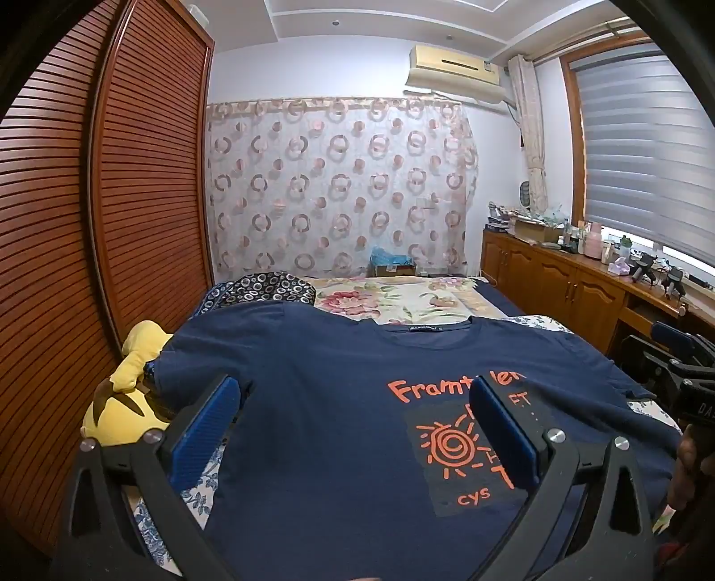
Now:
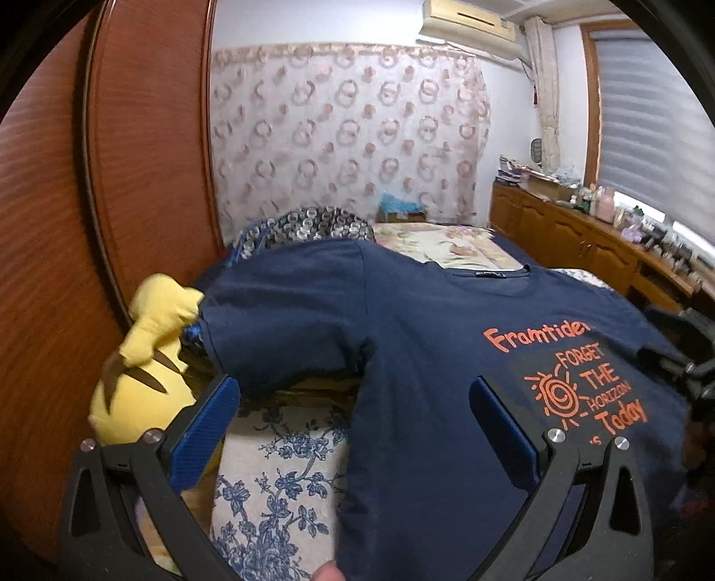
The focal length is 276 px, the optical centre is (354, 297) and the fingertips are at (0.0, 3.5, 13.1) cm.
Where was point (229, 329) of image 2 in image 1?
[173, 366]
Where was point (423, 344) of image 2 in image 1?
[317, 393]
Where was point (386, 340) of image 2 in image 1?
[274, 388]
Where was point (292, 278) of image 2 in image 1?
[226, 333]
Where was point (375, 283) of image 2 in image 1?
[286, 341]
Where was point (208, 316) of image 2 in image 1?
[162, 356]
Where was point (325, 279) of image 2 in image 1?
[248, 336]
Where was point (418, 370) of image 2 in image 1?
[304, 412]
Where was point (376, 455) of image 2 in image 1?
[240, 481]
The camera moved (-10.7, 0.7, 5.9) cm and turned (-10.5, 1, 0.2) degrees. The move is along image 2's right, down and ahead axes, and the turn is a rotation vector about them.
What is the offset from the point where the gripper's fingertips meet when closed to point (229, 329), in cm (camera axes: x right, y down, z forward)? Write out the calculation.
In image 1: (173, 366)
Lens distortion: too large to triangulate
Estimated depth ≈ 18.9 cm
Right of the camera ≈ -9.3 cm
Down from the camera ≈ 2.4 cm
Offset = (right, down, depth) − fingertips = (-9.3, 2.4, 18.9) − (0.0, 3.5, 13.1) = (-9.3, -1.1, 5.8) cm
Between the fingers? no
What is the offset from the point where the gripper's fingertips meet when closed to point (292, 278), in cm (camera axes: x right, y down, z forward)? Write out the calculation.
In image 1: (226, 333)
Lens distortion: too large to triangulate
Estimated depth ≈ 25.3 cm
Right of the camera = (x − centre x) × depth ÷ focal length = (292 − 354) × 25.3 ÷ 276 = -5.7 cm
Down from the camera = (y − centre y) × depth ÷ focal length = (278 − 297) × 25.3 ÷ 276 = -1.7 cm
Offset = (right, down, depth) − fingertips = (-5.7, -1.7, 25.3) − (0.0, 3.5, 13.1) = (-5.7, -5.2, 12.2) cm
Between the fingers? no
